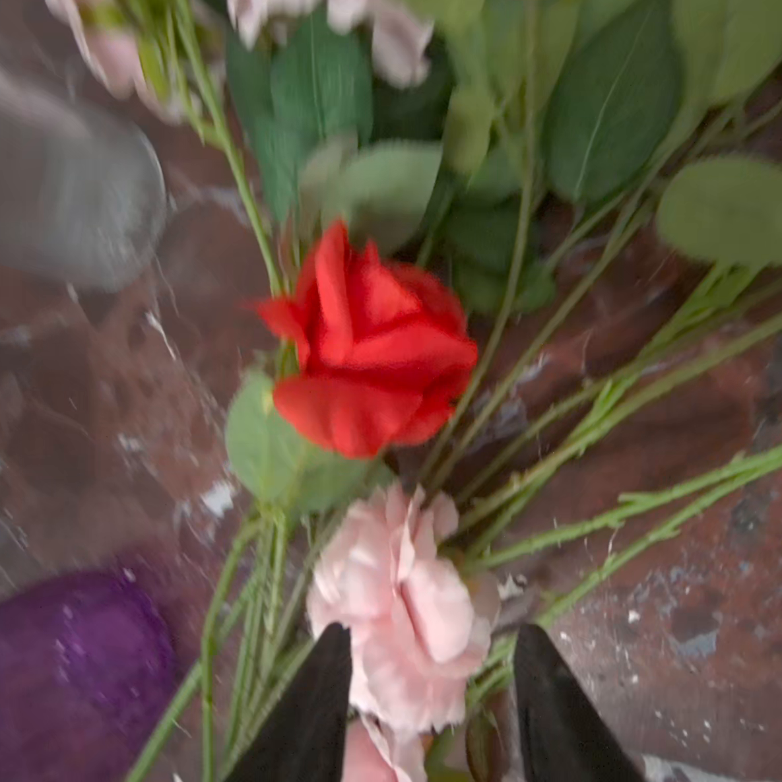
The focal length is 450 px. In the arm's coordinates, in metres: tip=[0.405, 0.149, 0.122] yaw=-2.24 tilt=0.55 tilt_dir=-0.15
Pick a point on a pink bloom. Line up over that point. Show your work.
Pink bloom: pixel (406, 608)
Spot straight below the gripper: (490, 515)
Error right in the image ≈ -0.021 m
Error up in the image ≈ -0.018 m
Image right, in the arm's axes = (cos(yaw), sin(yaw)) = (cos(-2.24), sin(-2.24)) = (-0.620, -0.784)
Image up, in the arm's axes = (-sin(yaw), cos(yaw)) = (0.784, -0.620)
Move = error right × image right + error up × image up = -0.021 × (-0.620, -0.784) + (-0.018) × (0.784, -0.620) = (-0.001, 0.028) m
New position = tip + move = (0.405, 0.149) + (-0.001, 0.028) = (0.404, 0.177) m
Distance to move = √((-0.001)² + 0.028²) = 0.028 m
Lined up already (within 0.02 m)? 0.028 ≥ 0.02, so no
